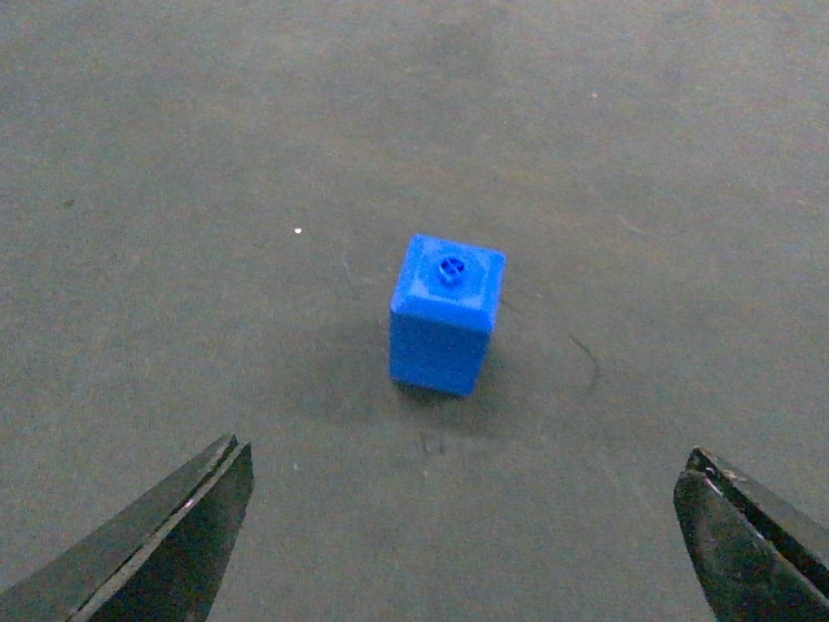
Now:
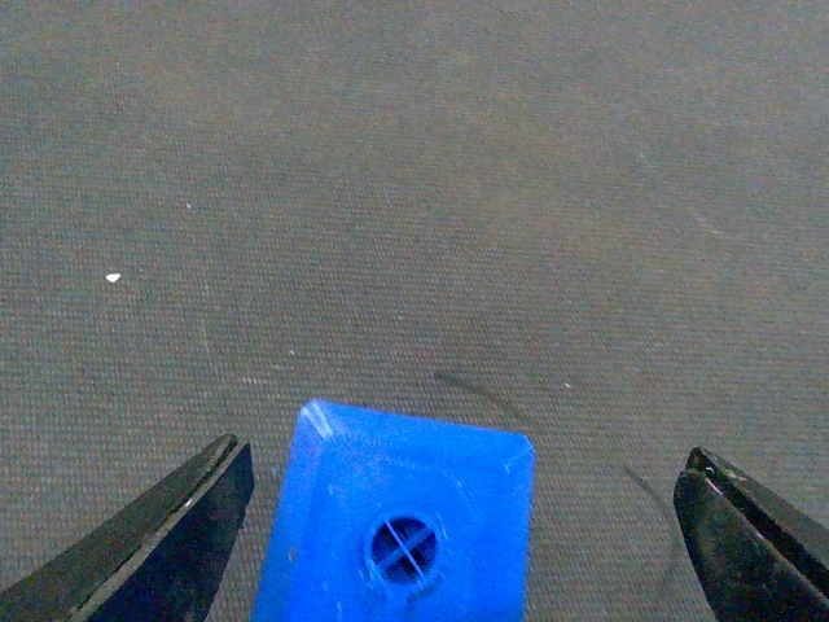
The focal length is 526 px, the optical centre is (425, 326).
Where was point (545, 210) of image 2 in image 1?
[534, 216]
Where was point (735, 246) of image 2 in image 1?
[645, 238]
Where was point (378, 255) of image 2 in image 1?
[440, 232]
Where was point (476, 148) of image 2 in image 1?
[495, 185]
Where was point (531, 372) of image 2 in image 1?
[521, 289]
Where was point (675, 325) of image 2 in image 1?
[605, 273]
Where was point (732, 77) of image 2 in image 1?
[654, 153]
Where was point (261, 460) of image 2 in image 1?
[378, 316]
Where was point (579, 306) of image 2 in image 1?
[550, 261]
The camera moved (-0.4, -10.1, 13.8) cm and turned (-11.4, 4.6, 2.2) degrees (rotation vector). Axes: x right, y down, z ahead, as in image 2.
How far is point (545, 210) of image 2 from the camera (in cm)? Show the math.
Match in image 1: (534, 216)
Lens distortion: small
Corrected for the turn = (534, 216) rotated by (11.4, -4.6, -2.2) degrees = (490, 99)
Parallax in y = 99 - 210 = -111 px
Pixels from centre = 99 - 326 = -227 px
Depth = (focal length * move down - pixels from centre * move ahead) / parallax = (526 * (-10.1) - (-227) * 13.8) / (-111) = (-5312.6 - (-3132.6)) / (-111) = -2180 / (-111) = 19.6 cm
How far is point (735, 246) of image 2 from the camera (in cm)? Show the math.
Match in image 1: (645, 238)
Lens distortion: small
Corrected for the turn = (645, 238) rotated by (11.4, -4.6, -2.2) degrees = (602, 122)
Parallax in x = 602 - 735 = -133 px
Pixels from centre = 602 - 425 = 177 px
Depth = (focal length * move right - pixels from centre * move ahead) / parallax = (526 * (-0.4) - 177 * 13.8) / (-133) = (-210.4 - 2442.6) / (-133) = -2653 / (-133) = 19.9 cm
